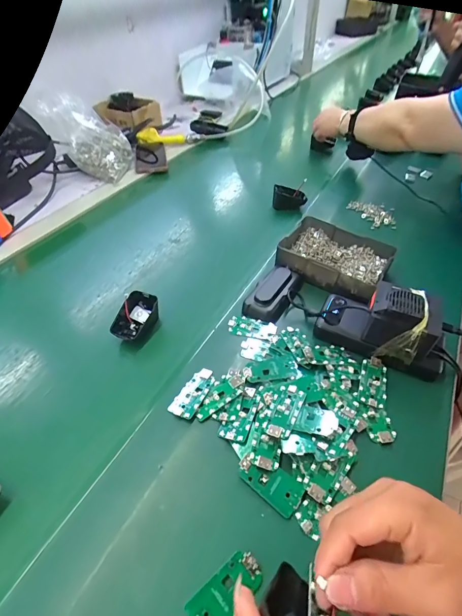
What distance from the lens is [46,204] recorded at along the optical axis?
759 millimetres

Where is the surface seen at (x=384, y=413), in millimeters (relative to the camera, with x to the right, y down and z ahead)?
(172, 118, 390)

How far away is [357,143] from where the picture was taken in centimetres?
82.7

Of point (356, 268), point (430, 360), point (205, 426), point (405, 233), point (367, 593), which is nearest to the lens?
point (367, 593)

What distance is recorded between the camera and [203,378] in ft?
1.350

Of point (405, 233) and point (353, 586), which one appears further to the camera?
point (405, 233)

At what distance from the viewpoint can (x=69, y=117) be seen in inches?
32.33

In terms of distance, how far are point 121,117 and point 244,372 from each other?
881 mm

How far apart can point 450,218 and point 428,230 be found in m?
0.072

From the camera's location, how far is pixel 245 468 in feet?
1.113

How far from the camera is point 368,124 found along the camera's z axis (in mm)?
739

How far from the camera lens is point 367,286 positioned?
48.6 cm

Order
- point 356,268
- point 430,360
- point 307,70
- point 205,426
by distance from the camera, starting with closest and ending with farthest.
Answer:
point 205,426 < point 430,360 < point 356,268 < point 307,70

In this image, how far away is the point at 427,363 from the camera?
1.377 feet

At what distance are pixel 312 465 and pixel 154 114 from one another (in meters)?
1.055

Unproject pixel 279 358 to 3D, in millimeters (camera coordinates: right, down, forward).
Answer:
(60, 63, 430)

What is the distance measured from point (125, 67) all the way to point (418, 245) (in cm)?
109.7

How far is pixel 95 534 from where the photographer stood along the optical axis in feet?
0.992

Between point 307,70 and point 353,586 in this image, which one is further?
point 307,70

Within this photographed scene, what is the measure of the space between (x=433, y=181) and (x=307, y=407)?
2.498 feet

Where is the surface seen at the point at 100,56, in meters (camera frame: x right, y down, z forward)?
(-0.431, -0.830, 1.152)

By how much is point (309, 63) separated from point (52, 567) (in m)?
1.911

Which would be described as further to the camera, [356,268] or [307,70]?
[307,70]
